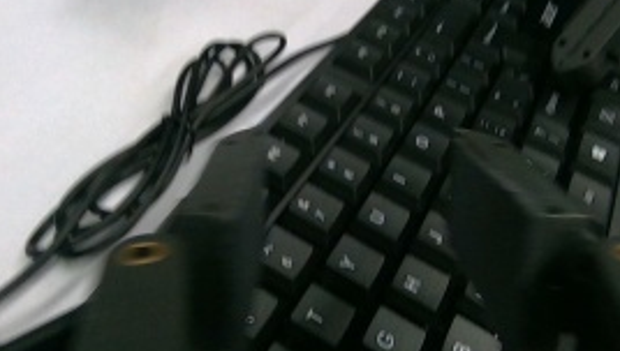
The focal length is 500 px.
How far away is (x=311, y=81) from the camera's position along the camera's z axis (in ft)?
0.645

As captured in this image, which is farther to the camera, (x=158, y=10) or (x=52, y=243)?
(x=158, y=10)

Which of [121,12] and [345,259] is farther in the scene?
[121,12]

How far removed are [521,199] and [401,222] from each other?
0.085 metres

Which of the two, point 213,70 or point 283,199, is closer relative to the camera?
point 283,199

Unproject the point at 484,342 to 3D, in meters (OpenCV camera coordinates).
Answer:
(0.047, 0.045, 0.140)

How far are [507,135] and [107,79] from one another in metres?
0.167

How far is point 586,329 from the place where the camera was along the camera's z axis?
67mm

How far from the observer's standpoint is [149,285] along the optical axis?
6.3 centimetres

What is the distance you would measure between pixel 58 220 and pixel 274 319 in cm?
8.2

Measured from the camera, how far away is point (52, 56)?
22.1cm

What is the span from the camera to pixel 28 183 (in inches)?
7.08

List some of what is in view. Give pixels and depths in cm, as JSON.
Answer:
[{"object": "letter keys", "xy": [368, 206], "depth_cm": 16.1}]

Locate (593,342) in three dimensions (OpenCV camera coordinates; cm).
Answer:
(3.6, 2.1, 6.5)

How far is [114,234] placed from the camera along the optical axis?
0.165m

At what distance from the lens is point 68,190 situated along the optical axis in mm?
180

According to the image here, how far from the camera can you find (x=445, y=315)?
0.148 m

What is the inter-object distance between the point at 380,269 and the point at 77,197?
10.5cm
